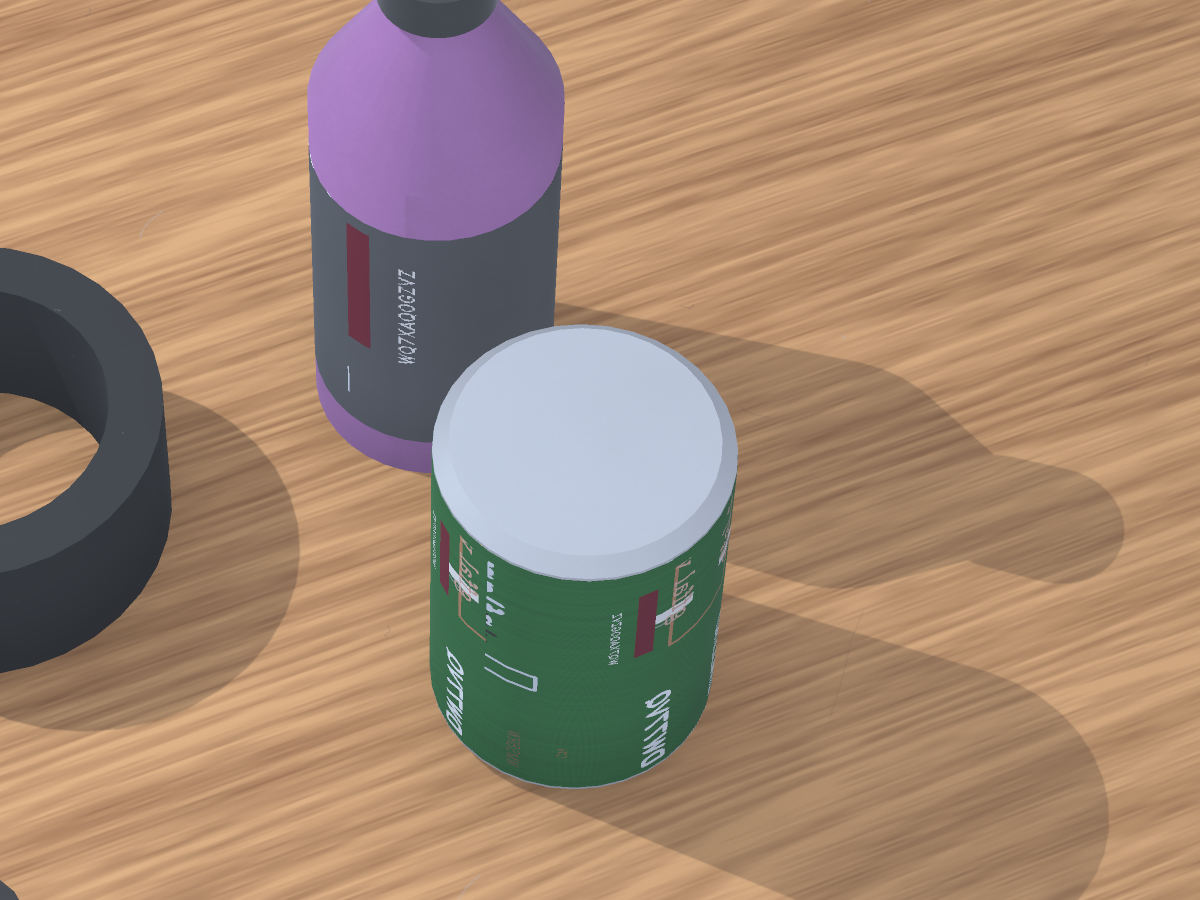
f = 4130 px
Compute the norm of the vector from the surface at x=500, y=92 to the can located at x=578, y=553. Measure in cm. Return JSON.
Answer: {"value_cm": 11.9}
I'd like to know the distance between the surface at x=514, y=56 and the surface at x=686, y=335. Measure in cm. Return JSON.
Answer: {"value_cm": 15.5}
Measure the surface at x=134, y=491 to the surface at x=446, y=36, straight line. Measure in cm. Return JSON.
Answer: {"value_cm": 15.1}
